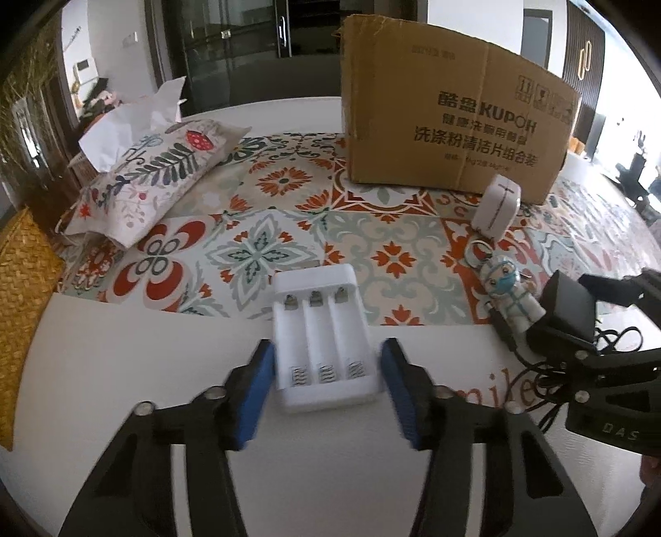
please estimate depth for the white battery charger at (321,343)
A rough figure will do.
The camera is 119 millimetres from the white battery charger at (321,343).
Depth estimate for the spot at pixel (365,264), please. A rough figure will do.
Roughly 163 millimetres.
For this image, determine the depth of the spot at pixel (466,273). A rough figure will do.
Maybe 156 millimetres.
